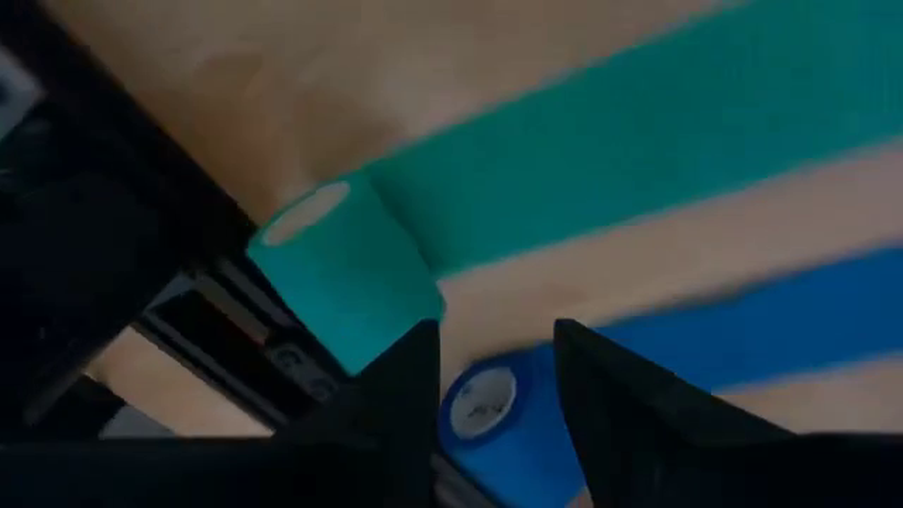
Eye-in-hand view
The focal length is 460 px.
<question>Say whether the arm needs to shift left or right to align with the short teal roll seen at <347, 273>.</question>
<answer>left</answer>
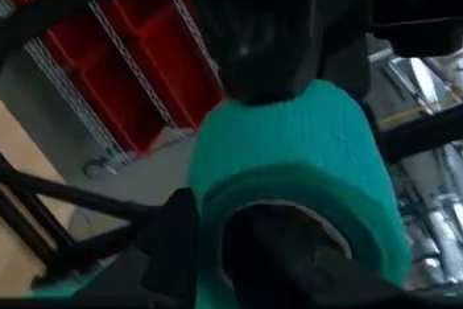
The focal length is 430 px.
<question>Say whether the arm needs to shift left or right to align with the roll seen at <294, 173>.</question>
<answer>right</answer>
